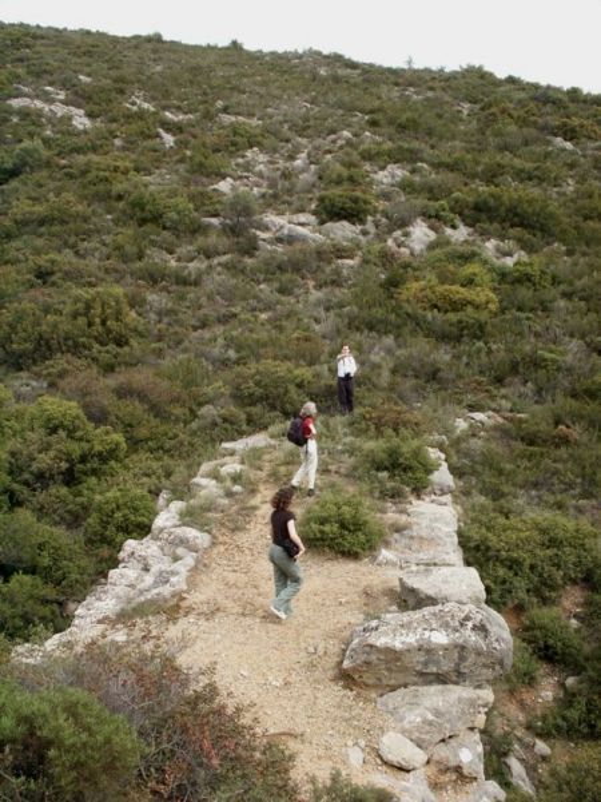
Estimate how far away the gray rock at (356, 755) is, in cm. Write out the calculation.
Opposite edges: (355, 745), (355, 768)
True size ≈ 18.4 cm
Size in pixels = 768 - 745 = 23 px
Focal length ≈ 680 px
Distance from the camera = focal length × true size / size in pixels = 680 × 18.4 / 23 = 544.0 cm
